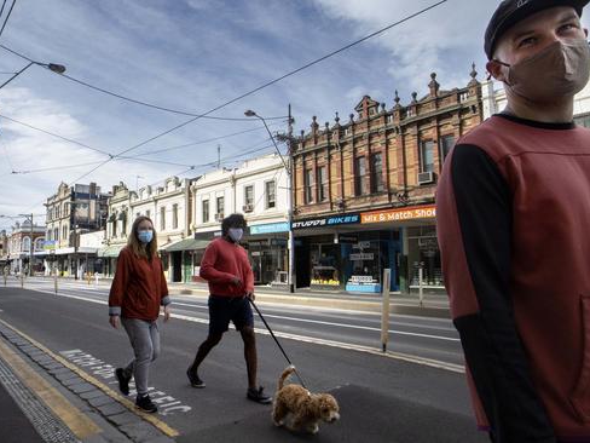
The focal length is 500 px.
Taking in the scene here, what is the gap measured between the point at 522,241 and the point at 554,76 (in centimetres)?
59

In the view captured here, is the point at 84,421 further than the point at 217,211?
No

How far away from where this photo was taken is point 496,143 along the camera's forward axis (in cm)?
153

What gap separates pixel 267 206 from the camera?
31294 millimetres

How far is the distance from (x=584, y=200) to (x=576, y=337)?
400mm

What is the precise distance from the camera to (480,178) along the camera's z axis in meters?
1.46

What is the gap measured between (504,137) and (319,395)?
3.23 meters

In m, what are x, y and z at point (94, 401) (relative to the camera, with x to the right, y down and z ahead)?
(-2.15, 1.93, 5.39)

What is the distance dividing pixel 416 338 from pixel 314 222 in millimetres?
16044

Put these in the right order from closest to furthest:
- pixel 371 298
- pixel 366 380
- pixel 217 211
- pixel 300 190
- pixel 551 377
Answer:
1. pixel 551 377
2. pixel 366 380
3. pixel 371 298
4. pixel 300 190
5. pixel 217 211

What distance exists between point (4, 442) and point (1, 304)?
17193 mm

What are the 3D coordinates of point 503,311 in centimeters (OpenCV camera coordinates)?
(56, 24, 136)

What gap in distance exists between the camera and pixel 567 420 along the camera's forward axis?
4.43 ft

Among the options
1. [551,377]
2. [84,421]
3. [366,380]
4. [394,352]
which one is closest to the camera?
[551,377]

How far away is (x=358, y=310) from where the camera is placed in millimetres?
17168

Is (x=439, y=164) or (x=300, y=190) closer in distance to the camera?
(x=439, y=164)

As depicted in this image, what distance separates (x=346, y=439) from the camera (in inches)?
168

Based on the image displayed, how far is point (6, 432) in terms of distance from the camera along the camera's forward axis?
424 centimetres

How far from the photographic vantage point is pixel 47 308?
17023 millimetres

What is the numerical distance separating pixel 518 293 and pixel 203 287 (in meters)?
31.8

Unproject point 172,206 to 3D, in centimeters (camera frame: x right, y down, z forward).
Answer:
(-1017, -125, 4157)

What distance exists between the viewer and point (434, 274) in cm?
2250

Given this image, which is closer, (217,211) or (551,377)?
(551,377)
